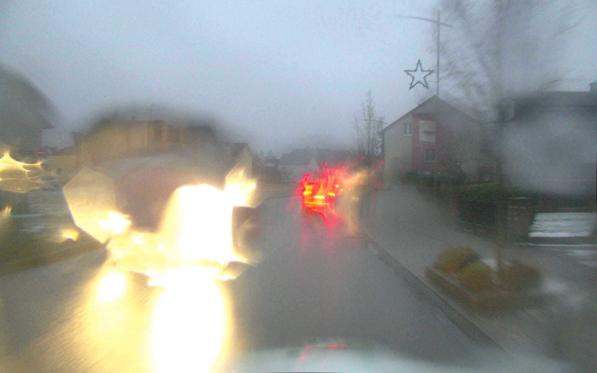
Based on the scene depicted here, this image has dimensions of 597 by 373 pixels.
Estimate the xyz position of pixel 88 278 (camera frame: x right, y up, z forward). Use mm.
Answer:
(-3345, -1409, 7824)

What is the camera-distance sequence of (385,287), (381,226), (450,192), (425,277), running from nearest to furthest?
(385,287)
(425,277)
(381,226)
(450,192)

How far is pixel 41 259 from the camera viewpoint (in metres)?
9.24

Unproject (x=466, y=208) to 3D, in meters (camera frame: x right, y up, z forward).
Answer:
(6.02, -0.88, 18.56)

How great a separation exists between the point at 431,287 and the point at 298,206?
17.4m

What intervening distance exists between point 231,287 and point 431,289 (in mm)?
2932

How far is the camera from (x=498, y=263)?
25.1ft

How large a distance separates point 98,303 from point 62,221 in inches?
381

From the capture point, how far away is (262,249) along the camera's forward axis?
11108 mm

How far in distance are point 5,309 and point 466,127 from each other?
647 cm

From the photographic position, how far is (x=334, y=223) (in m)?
24.9

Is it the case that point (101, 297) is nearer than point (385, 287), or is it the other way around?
point (101, 297)

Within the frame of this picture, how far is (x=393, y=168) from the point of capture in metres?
54.6

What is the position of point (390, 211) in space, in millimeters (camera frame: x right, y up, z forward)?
(4341, -1330, 24929)

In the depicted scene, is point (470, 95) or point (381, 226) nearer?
point (470, 95)

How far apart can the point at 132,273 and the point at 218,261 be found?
1.71 m

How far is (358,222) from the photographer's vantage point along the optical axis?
20075 millimetres

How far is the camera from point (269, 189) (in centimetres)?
4766

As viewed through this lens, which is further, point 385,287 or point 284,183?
point 284,183

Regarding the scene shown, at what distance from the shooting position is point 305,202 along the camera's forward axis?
24939mm

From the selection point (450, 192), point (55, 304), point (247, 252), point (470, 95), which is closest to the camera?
point (55, 304)

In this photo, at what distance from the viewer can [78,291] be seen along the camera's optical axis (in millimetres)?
6854

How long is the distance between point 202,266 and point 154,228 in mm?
1220
